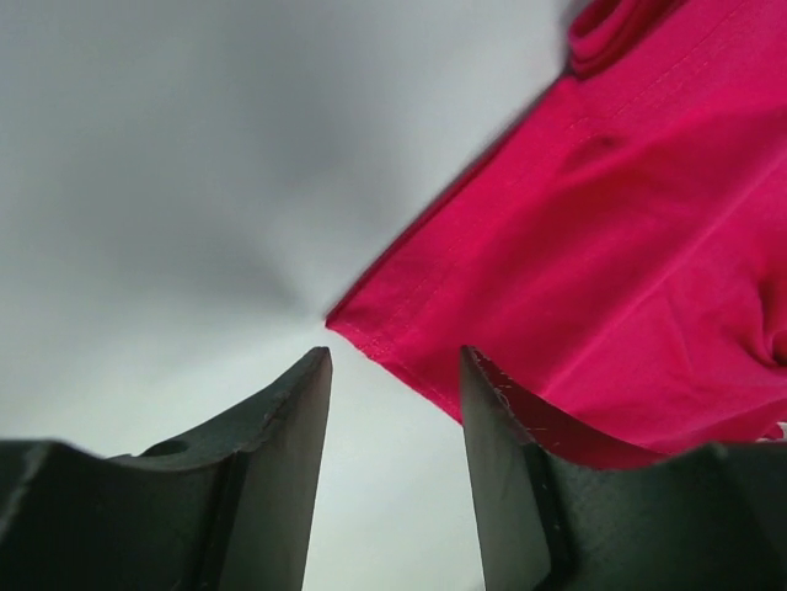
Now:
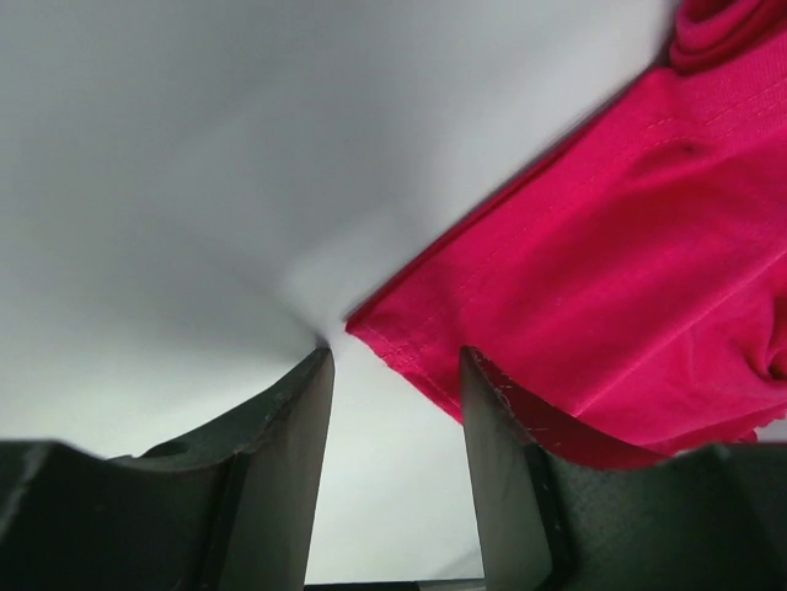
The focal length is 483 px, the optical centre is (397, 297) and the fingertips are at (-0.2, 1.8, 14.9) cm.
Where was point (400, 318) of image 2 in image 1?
[372, 312]
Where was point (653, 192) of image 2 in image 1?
[587, 183]
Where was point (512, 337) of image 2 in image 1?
[479, 324]
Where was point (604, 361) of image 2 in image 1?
[565, 340]
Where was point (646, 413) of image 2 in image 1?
[653, 408]
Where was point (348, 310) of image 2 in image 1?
[326, 308]
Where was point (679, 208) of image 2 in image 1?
[613, 195]
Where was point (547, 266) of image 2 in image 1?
[501, 255]
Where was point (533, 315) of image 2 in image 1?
[493, 301]
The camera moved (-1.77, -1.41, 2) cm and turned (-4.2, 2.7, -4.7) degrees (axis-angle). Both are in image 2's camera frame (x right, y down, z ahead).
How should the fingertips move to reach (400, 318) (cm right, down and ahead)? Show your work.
In image 1: (372, 312)
Lens distortion: small
With the camera's turn undone = (372, 312) rotated by (4.2, -2.7, 4.7) degrees = (349, 274)
Disparity in x = 349 - 400 = -51 px
Pixels from centre = 349 - 397 = -48 px
Depth = (focal length × move right - pixels from centre × move ahead) / disparity = (483 × (-1.77) - (-48) × 2) / (-51) = (-854.91 - (-96)) / (-51) = -758.91 / (-51) = 14.9 cm
Right of the camera = (x - centre x) × depth / focal length = (400 - 397) × 14.9 / 483 = 0.1 cm
Down from the camera = (y - centre y) × depth / focal length = (318 - 297) × 14.9 / 483 = 0.6 cm
From the fingertips = (right, down, depth) - fingertips = (0.1, 0.6, 14.9) - (-0.2, 1.8, 14.9) = (0.3, -1.2, 0.0) cm
Between the fingers? maybe
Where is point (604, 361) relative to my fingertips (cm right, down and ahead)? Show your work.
In image 1: (565, 340)
Lens distortion: small
With the camera's turn undone = (565, 340) rotated by (4.2, -2.7, 4.7) degrees = (537, 317)
Disparity in x = 537 - 604 = -67 px
Pixels from centre = 537 - 397 = 140 px
Depth = (focal length × move right - pixels from centre × move ahead) / disparity = (483 × (-1.77) - 140 × 2) / (-67) = (-854.91 - 280) / (-67) = -1134.91 / (-67) = 16.9 cm
Right of the camera = (x - centre x) × depth / focal length = (604 - 397) × 16.9 / 483 = 7.2 cm
Down from the camera = (y - centre y) × depth / focal length = (361 - 297) × 16.9 / 483 = 2.2 cm
From the fingertips = (right, down, depth) - fingertips = (7.2, 2.2, 16.9) - (-0.2, 1.8, 14.9) = (7.4, 0.4, 2.0) cm
Between the fingers? no
